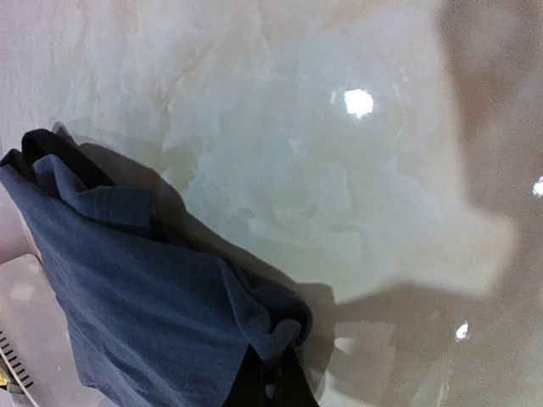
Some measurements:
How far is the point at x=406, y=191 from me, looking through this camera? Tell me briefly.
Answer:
It's roughly 0.064 meters from the lens.
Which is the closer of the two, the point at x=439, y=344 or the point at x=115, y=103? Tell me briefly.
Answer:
The point at x=439, y=344 is closer to the camera.
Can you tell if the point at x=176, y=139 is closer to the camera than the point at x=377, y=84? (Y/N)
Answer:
N
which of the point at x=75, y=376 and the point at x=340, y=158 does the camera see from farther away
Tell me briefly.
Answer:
The point at x=75, y=376 is deeper.
